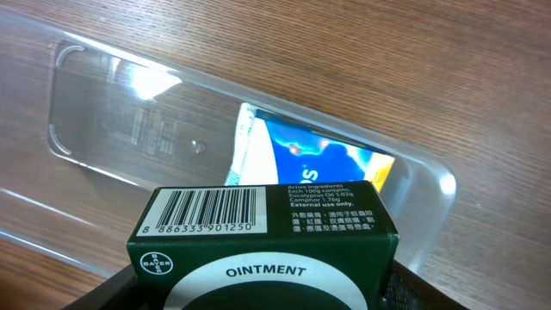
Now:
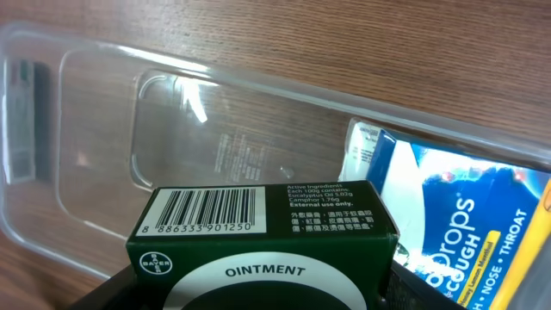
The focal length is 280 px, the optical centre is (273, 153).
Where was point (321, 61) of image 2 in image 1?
[230, 46]
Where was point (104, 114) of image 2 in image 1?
[19, 79]
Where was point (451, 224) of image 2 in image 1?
hidden
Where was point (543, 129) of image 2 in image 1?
[407, 120]
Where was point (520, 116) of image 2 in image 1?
[391, 108]
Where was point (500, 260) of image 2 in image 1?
hidden
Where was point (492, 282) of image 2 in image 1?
hidden
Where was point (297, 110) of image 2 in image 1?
[208, 90]
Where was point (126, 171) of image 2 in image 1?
[44, 139]
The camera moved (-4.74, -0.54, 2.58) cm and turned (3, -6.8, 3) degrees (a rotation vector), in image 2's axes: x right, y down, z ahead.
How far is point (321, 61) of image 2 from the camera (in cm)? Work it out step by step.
Match in image 1: (230, 46)
Lens distortion: small
With the camera's turn undone = (230, 46) rotated by (-3, 6.8, -3) degrees = (259, 65)
Shift in x = 259 - 321 = -62 px
Pixels from centre = 259 - 273 = -14 px
Depth = (focal length · move right - pixels from centre · move ahead) / shift = (280 · (-4.74) - (-14) · 2.58) / (-62) = (-1327.2 - (-36.12)) / (-62) = -1291.08 / (-62) = 20.8 cm
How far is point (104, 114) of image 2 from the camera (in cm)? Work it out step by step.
Match in image 1: (19, 79)
Lens distortion: small
With the camera's turn undone = (19, 79) rotated by (-3, 6.8, -3) degrees = (73, 112)
Shift in x = 73 - 104 = -31 px
Pixels from centre = 73 - 273 = -200 px
Depth = (focal length · move right - pixels from centre · move ahead) / shift = (280 · (-4.74) - (-200) · 2.58) / (-31) = (-1327.2 - (-516)) / (-31) = -811.2 / (-31) = 26.2 cm
